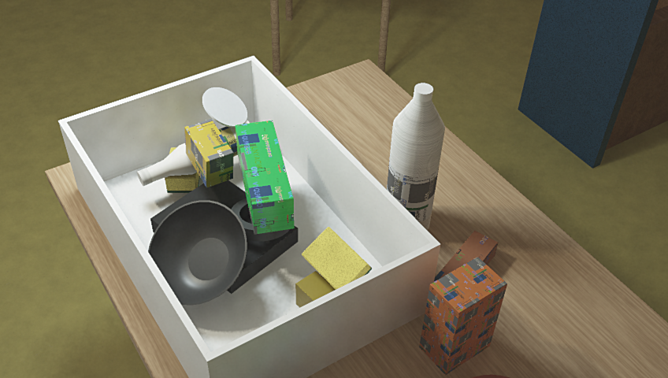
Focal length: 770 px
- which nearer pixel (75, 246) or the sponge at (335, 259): the sponge at (335, 259)
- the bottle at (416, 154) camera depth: 1.29 metres
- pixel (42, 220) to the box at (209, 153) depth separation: 0.92 metres
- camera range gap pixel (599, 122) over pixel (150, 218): 0.99 metres
